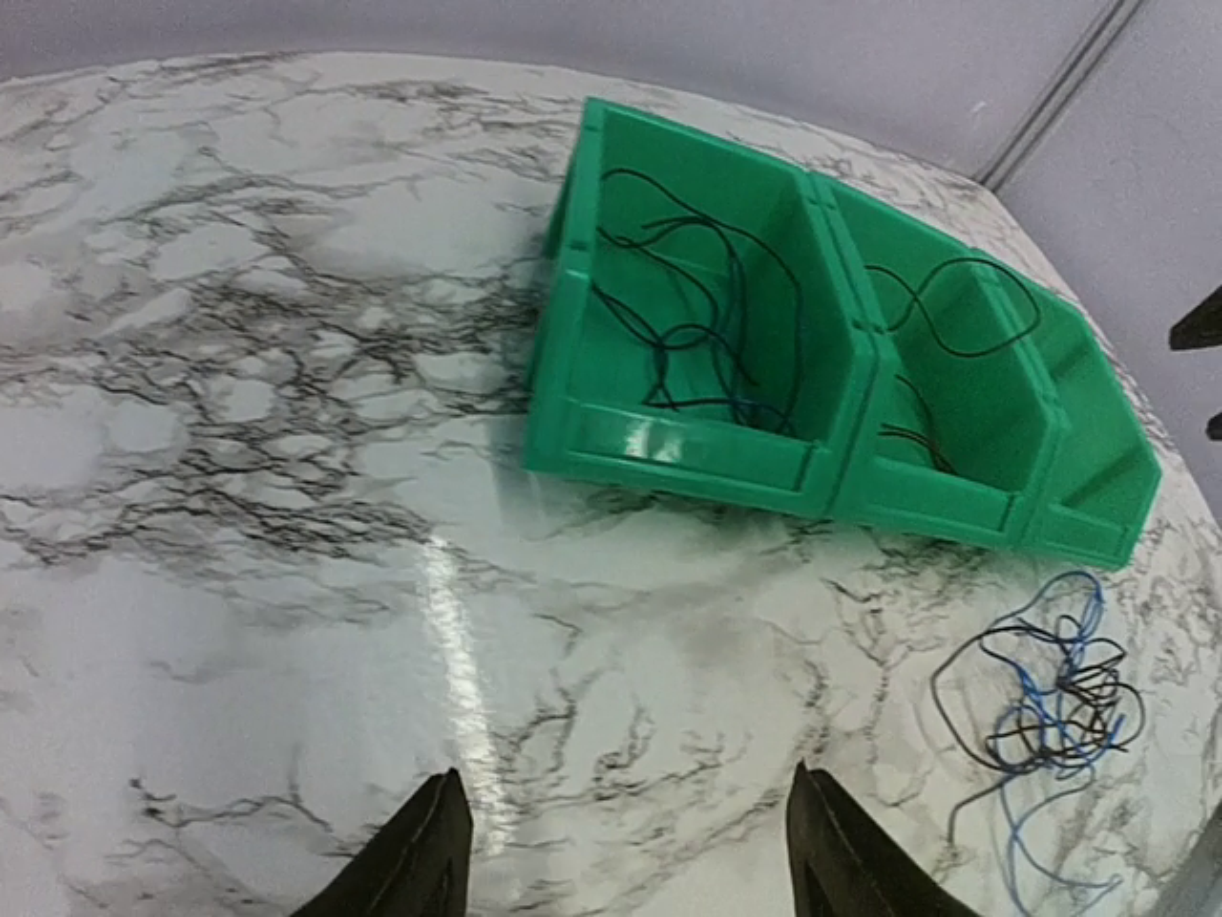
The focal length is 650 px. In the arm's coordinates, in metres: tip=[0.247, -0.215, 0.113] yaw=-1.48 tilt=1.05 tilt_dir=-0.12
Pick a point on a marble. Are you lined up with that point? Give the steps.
Marble: at (294, 593)
Spot straight below the gripper: (513, 824)
Error right in the picture ≈ -0.078 m
Error up in the picture ≈ 0.066 m
Picture right, in the arm's axes = (cos(yaw), sin(yaw)) = (cos(-1.48), sin(-1.48)) = (0.091, -0.996)
Picture up, in the arm's axes = (-sin(yaw), cos(yaw)) = (0.996, 0.091)
Move = error right × picture right + error up × picture up = -0.078 × (0.091, -0.996) + 0.066 × (0.996, 0.091) = (0.059, 0.084) m
Goal = tip + move = (0.247, -0.215) + (0.059, 0.084) = (0.306, -0.131) m
Distance to move = √(0.059² + 0.084²) = 0.103 m
Lined up (within 0.02 m)? 0.103 ≥ 0.02, so no
